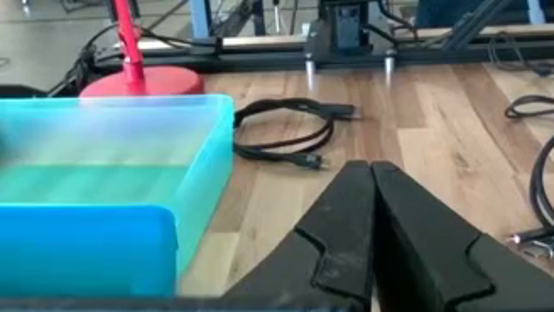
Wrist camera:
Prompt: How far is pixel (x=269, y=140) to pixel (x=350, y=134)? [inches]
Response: 3.3 inches.

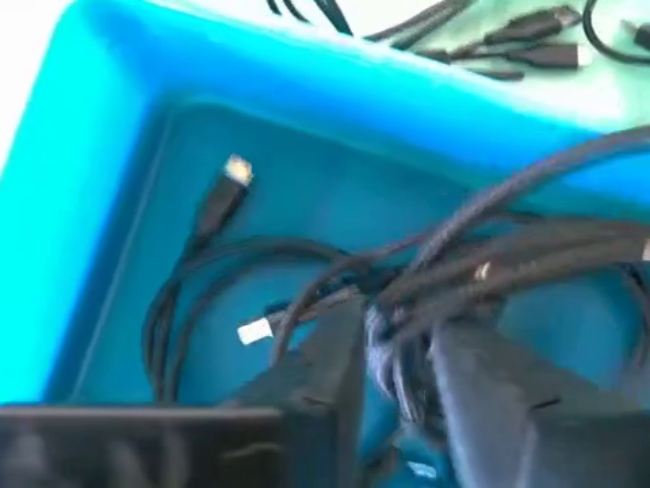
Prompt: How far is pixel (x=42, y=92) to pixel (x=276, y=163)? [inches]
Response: 3.4 inches.

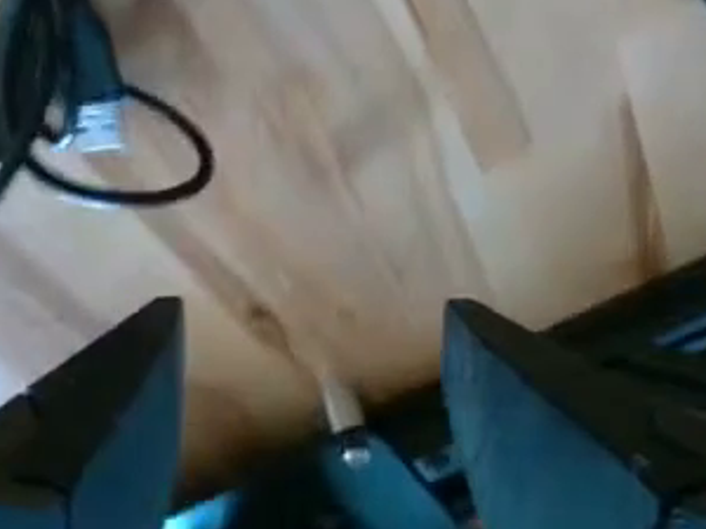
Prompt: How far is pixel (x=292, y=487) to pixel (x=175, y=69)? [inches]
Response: 6.5 inches.

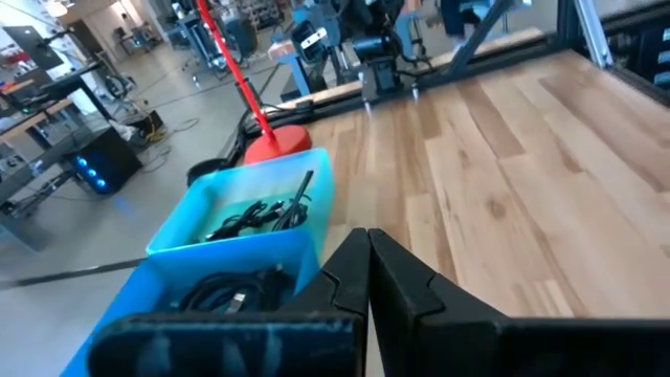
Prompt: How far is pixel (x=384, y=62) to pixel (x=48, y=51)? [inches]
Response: 176.4 inches.

